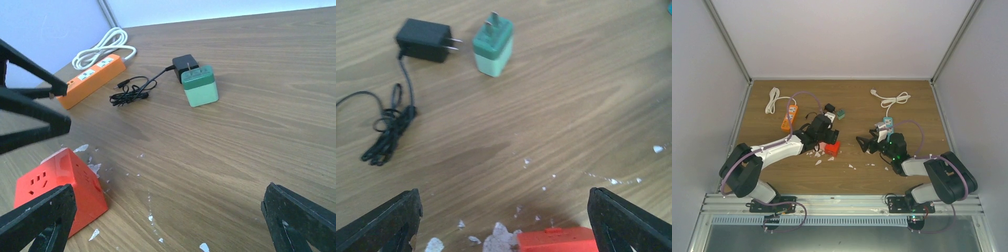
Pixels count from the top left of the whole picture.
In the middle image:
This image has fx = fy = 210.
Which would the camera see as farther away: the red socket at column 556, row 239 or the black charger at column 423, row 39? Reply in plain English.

The farther one is the black charger.

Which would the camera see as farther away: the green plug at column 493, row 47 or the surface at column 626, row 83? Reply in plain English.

The farther one is the surface at column 626, row 83.

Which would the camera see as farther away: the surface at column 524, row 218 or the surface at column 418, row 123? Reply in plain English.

The farther one is the surface at column 418, row 123.

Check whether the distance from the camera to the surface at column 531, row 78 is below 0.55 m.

yes

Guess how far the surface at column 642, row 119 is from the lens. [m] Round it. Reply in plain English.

It's about 0.21 m away.

